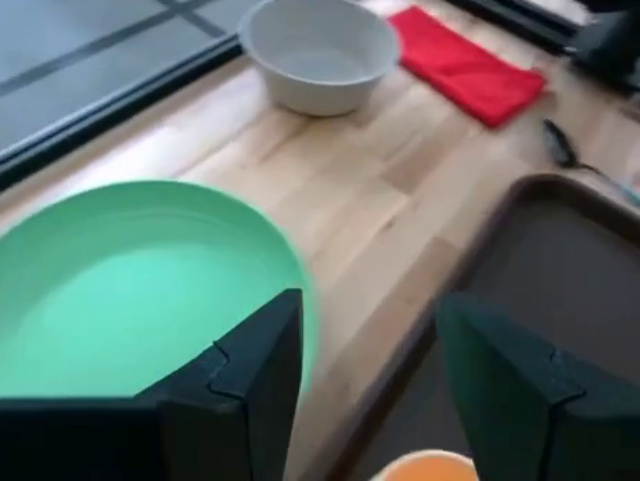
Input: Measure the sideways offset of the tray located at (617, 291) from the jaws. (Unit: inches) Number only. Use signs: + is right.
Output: 10.2
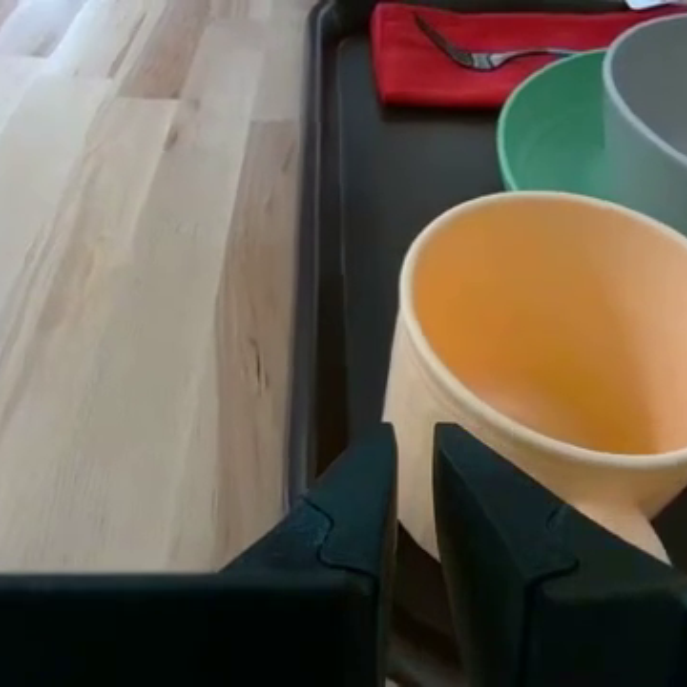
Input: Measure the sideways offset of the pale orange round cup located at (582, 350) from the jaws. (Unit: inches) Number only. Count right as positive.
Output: 2.3
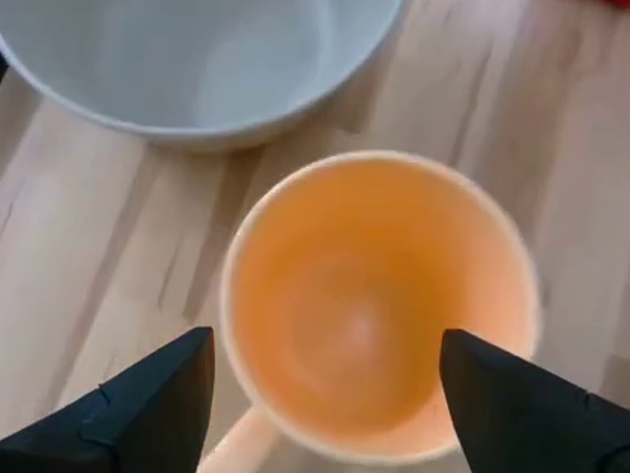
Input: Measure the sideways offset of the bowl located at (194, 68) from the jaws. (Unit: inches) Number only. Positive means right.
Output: -2.4
